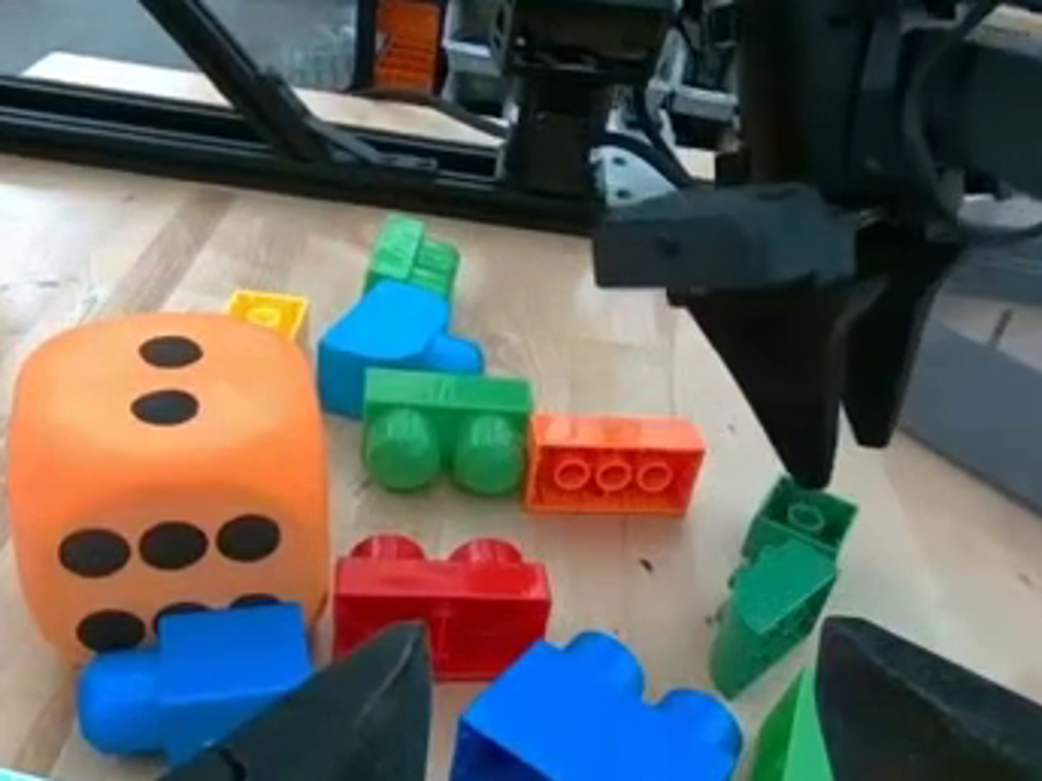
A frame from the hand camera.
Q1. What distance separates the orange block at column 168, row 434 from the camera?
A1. It's 24.8 centimetres away.

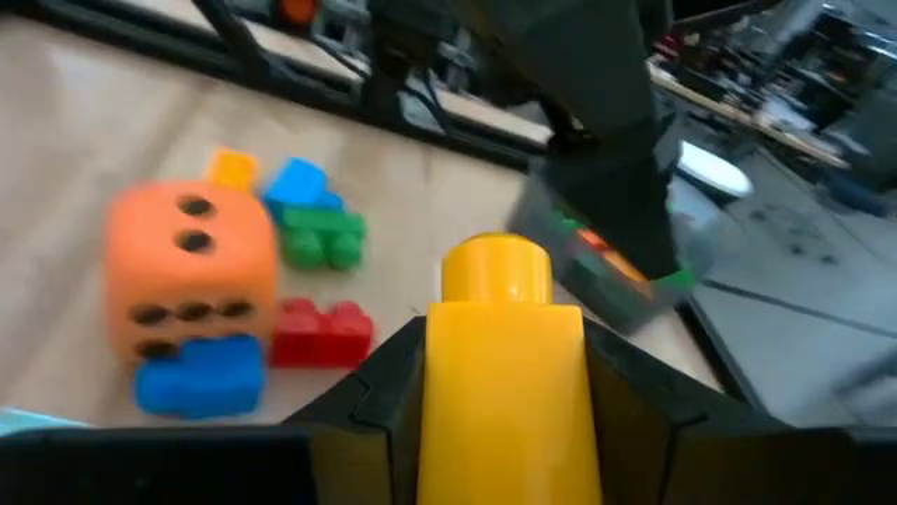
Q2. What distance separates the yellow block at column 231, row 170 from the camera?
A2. It's 36.7 centimetres away.

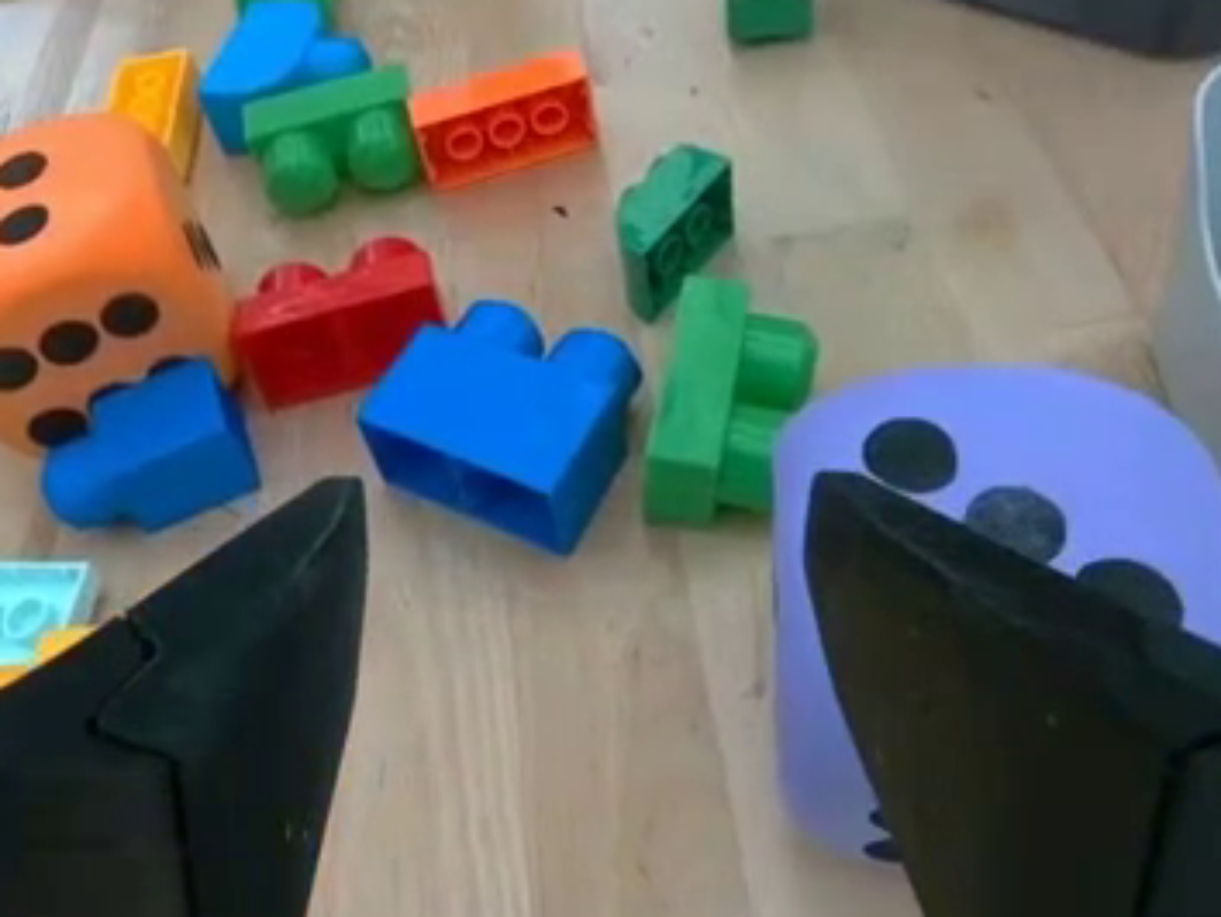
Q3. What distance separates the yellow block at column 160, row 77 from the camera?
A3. It's 46.5 centimetres away.

